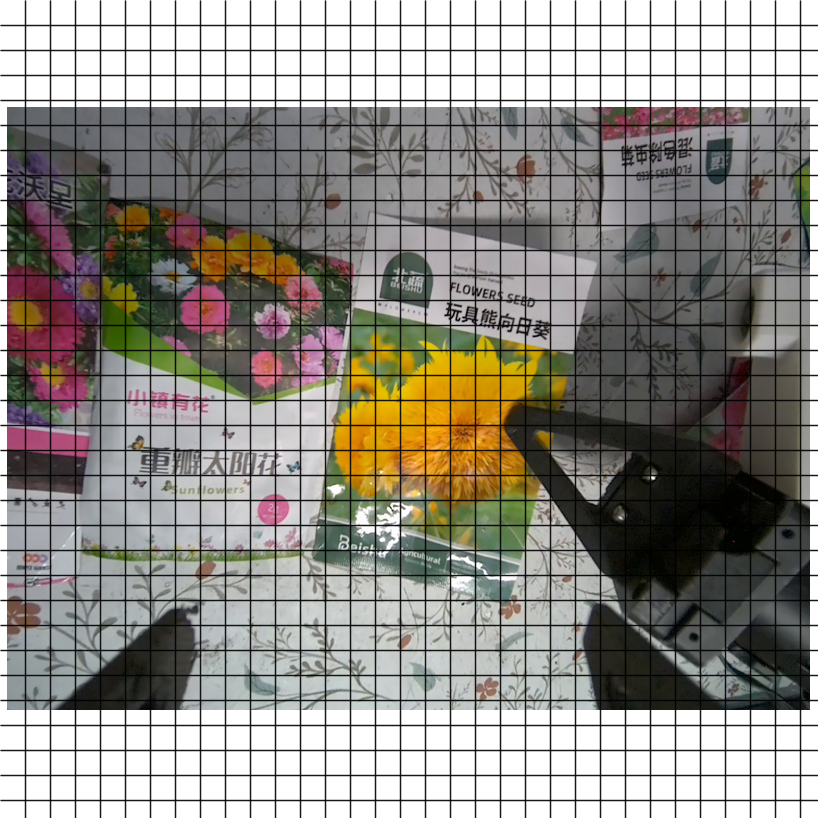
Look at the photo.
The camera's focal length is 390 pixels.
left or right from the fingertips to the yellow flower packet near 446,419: right
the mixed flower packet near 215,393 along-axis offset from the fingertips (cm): 10.5
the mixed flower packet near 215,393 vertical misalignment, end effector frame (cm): up: 0.9
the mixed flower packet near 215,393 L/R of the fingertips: left
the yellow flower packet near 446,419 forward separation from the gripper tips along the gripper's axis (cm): 11.7
